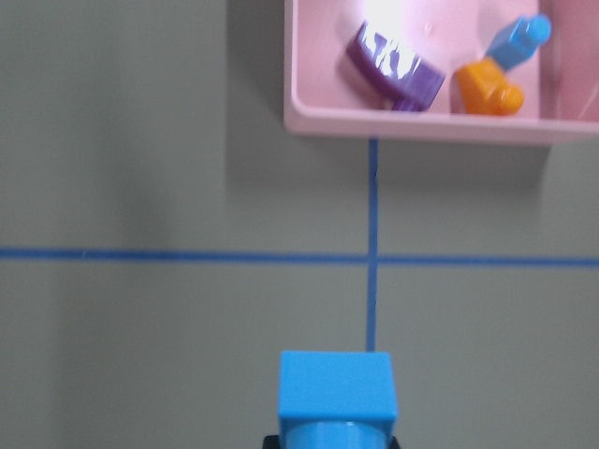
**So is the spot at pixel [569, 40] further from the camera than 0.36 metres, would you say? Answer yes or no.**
Yes.

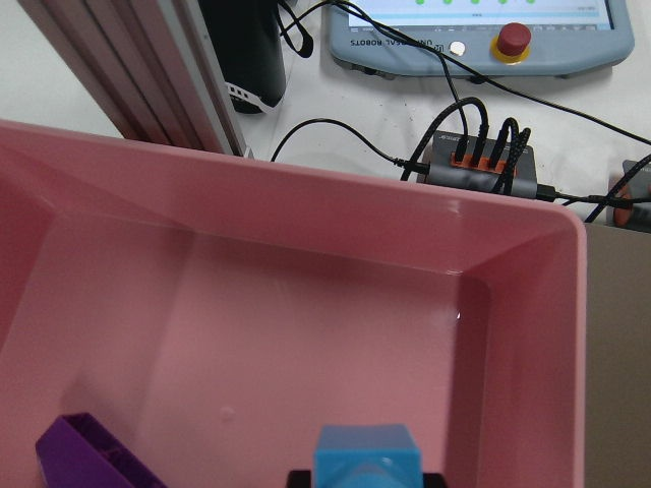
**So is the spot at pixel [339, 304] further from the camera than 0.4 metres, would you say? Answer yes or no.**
No.

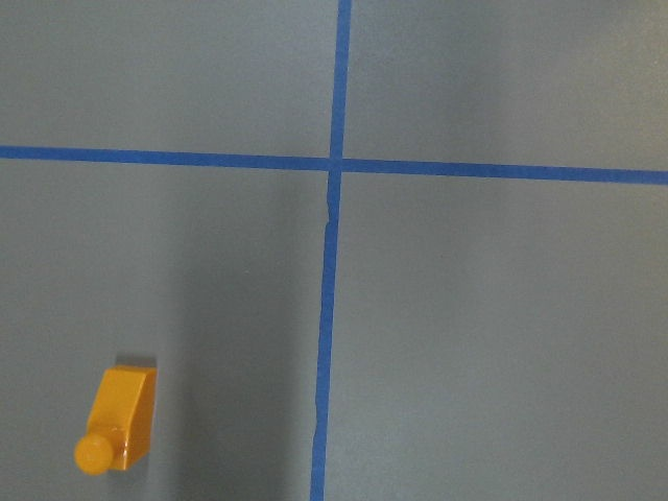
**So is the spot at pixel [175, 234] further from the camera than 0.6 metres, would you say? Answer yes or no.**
No.

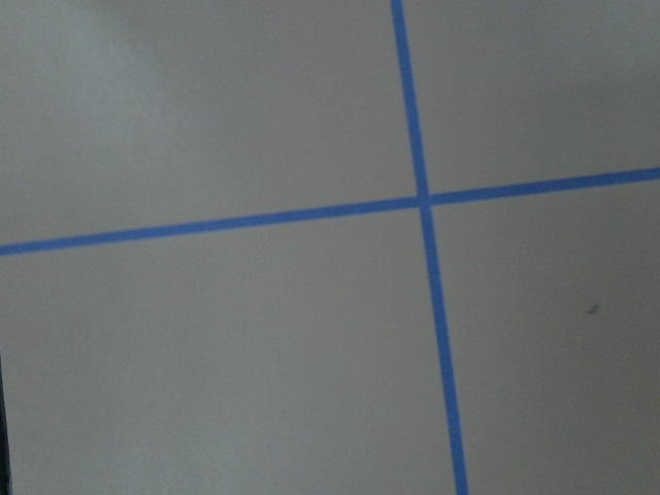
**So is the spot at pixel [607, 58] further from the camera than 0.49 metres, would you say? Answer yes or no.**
No.

